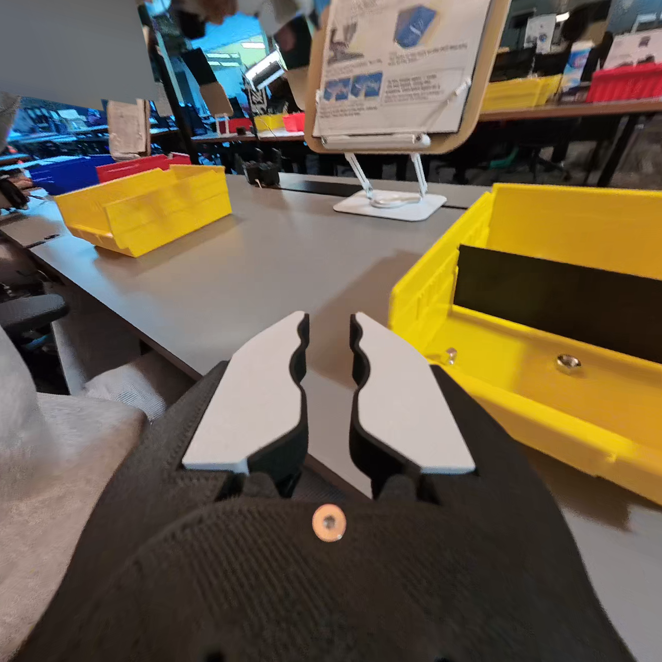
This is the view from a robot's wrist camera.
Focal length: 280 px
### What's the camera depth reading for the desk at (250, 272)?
About 46.2 cm.

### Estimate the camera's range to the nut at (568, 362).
It's about 25.2 cm away.

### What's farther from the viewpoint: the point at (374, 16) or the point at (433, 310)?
The point at (374, 16), by depth.

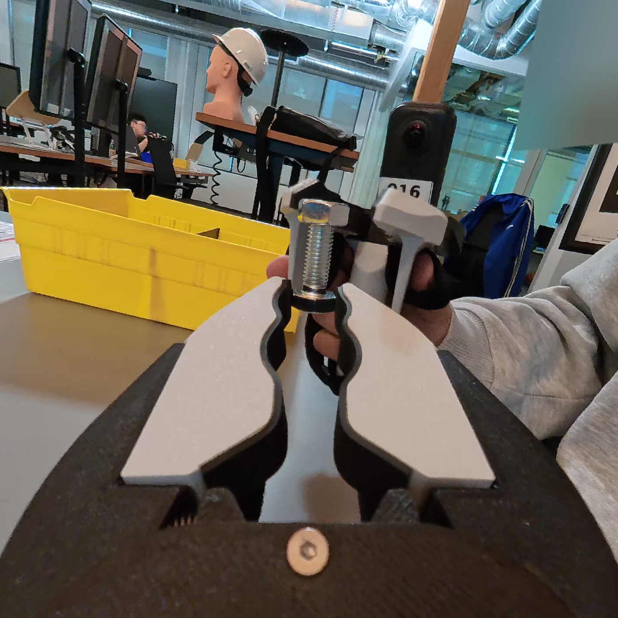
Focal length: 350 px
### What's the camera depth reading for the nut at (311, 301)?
About 13.1 cm.

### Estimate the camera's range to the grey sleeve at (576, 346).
It's about 31.7 cm away.

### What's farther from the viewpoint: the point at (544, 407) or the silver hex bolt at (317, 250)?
The point at (544, 407), by depth.

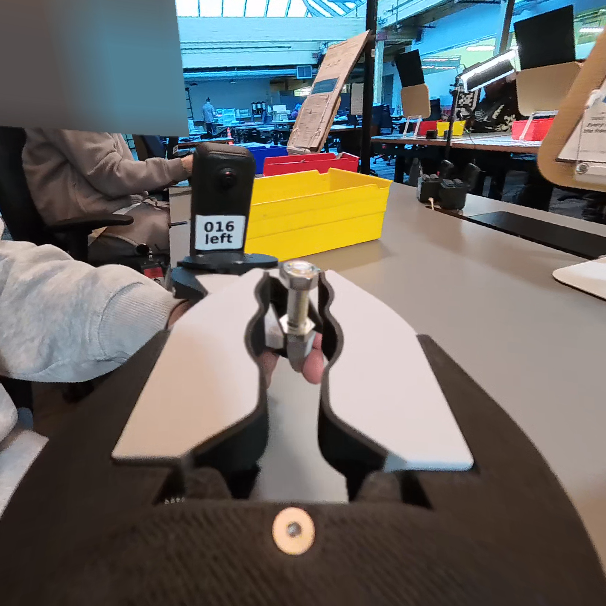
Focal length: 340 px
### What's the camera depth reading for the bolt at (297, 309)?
About 15.5 cm.

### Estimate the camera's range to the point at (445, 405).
It's about 7.7 cm away.

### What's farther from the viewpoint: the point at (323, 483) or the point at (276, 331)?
The point at (323, 483), by depth.

